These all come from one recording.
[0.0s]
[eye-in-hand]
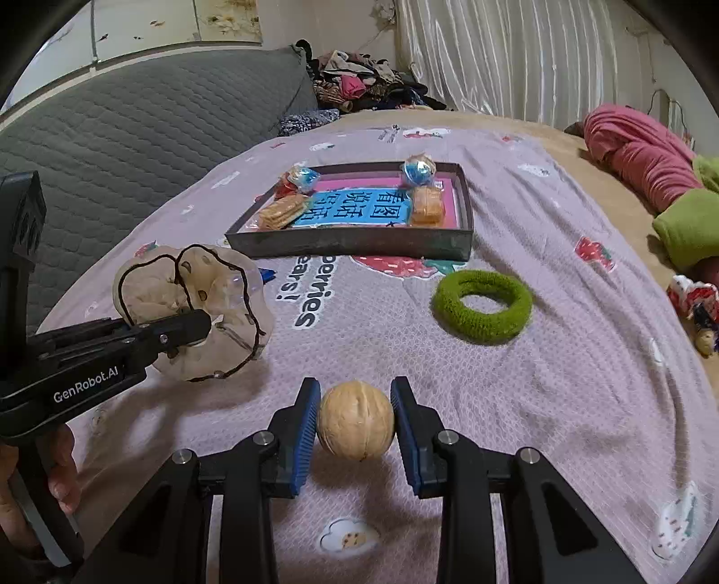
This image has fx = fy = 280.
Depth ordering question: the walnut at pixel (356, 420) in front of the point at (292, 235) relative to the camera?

Yep.

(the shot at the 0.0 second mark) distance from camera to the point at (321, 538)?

10.8 centimeters.

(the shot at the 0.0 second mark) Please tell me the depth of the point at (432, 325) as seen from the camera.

19.9 centimeters.

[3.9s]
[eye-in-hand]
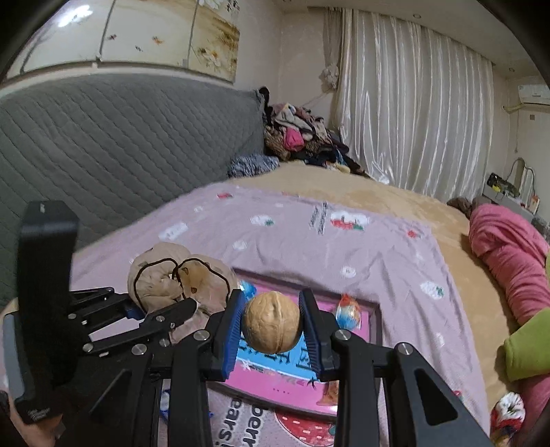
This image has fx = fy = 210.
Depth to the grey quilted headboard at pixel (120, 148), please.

53.7 centimeters.

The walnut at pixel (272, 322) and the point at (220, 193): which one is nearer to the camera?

The walnut at pixel (272, 322).

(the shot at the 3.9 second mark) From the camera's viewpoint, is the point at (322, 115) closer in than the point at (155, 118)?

Nope.

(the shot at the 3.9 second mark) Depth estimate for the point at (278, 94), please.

214.1 centimeters.

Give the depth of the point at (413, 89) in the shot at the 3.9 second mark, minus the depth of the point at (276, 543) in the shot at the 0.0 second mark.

141.0 centimeters.

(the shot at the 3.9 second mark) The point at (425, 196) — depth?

118.5 centimeters.

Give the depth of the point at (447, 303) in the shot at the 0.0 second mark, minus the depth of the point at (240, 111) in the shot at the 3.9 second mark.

-103.1 centimeters.

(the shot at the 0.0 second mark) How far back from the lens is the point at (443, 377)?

16.8 centimeters.

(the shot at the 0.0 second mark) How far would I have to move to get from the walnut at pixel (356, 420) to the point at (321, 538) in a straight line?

8.2 centimeters.

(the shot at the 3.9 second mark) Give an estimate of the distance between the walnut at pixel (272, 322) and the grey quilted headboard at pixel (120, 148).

77.4 centimeters.

